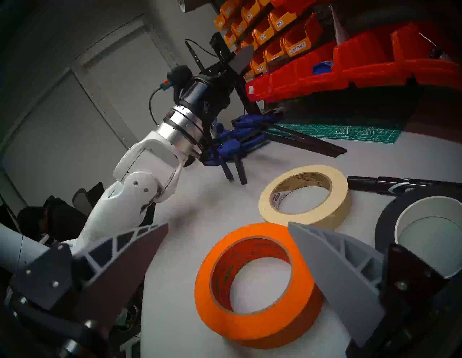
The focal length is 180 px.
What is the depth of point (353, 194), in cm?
20.1
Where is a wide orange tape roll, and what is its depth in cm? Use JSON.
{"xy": [278, 325], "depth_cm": 10.3}
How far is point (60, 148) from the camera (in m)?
1.840
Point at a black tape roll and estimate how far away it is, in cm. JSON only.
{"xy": [387, 221], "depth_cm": 12.7}
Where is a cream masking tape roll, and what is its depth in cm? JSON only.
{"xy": [328, 215], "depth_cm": 17.0}
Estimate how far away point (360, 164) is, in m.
0.233
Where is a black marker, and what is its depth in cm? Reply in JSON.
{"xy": [389, 185], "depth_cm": 16.4}
